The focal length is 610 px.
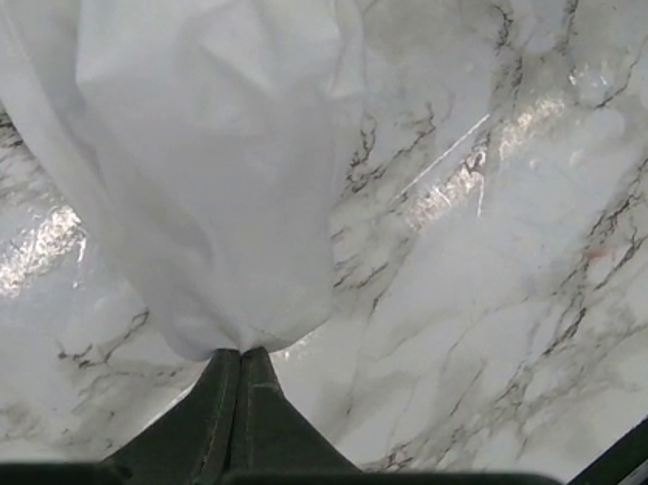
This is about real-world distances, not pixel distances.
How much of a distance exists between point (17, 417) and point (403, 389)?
179 millimetres

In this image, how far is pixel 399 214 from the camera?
0.932ft

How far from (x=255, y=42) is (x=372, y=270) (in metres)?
0.120

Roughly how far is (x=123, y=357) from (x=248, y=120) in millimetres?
127

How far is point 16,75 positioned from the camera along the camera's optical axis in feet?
0.781

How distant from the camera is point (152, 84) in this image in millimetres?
200

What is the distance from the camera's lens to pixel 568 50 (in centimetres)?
29.3

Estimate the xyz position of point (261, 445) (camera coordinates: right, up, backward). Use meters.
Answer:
(-0.009, -0.029, -0.083)

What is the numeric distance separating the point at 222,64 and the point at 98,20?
0.044 m

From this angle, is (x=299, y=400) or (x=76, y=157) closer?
(x=76, y=157)

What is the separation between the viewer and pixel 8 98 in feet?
0.787

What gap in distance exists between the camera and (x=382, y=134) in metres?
0.278

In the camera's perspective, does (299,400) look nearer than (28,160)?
No

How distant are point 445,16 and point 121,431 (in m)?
0.236

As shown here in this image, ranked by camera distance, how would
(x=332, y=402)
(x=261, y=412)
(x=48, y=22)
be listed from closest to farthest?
(x=261, y=412) < (x=48, y=22) < (x=332, y=402)

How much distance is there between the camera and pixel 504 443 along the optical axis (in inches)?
12.17

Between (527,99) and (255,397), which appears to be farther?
(527,99)

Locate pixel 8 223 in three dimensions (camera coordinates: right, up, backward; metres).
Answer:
(-0.134, 0.008, -0.246)

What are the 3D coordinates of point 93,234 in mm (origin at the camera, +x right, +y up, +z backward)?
(-99, 3, -254)

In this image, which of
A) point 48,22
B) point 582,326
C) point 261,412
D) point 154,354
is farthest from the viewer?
point 582,326

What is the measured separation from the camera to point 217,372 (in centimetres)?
11.9

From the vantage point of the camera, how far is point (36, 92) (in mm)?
239

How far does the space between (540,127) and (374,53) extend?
0.283 ft
